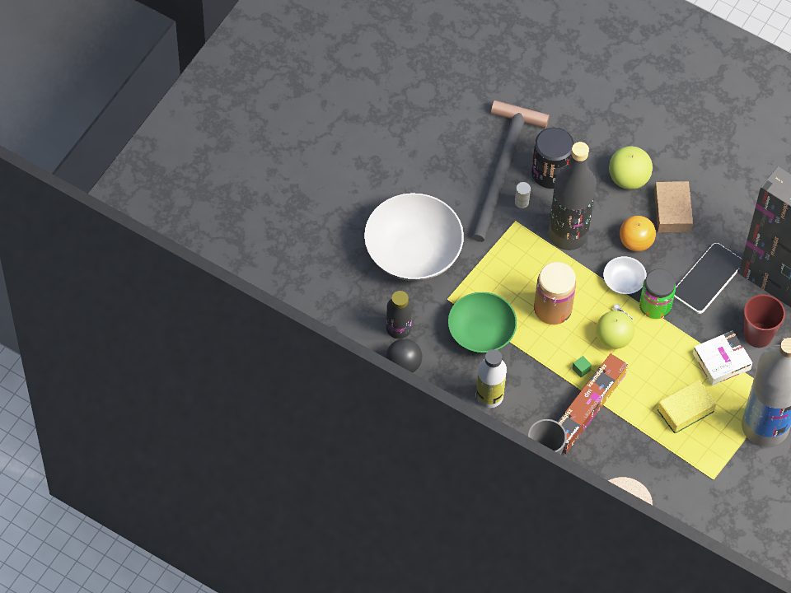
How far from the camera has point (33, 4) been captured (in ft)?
19.57

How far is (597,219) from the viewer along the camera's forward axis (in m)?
5.37

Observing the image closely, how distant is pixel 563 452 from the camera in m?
5.12

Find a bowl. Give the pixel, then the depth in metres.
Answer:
(414, 236), 5.339 metres

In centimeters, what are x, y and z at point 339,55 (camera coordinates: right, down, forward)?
(-11.1, -47.3, 553.8)

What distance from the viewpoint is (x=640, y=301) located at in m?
5.25

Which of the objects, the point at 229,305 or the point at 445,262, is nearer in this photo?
the point at 229,305

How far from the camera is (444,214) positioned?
17.473 feet

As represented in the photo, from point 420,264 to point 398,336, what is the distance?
0.16 m

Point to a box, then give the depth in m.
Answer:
(722, 357), 5.196 m

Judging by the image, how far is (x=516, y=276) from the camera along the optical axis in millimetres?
5303

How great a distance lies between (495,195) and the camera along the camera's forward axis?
5363mm

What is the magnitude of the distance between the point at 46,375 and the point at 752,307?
54.37 inches

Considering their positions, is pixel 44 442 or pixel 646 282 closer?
pixel 646 282

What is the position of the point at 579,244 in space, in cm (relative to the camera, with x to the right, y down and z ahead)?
(34.7, -9.9, 532.6)

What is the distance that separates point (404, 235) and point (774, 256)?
699 mm

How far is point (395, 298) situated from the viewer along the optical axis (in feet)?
16.89

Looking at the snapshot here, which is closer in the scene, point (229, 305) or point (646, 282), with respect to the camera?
point (229, 305)

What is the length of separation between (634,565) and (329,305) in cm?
88.6
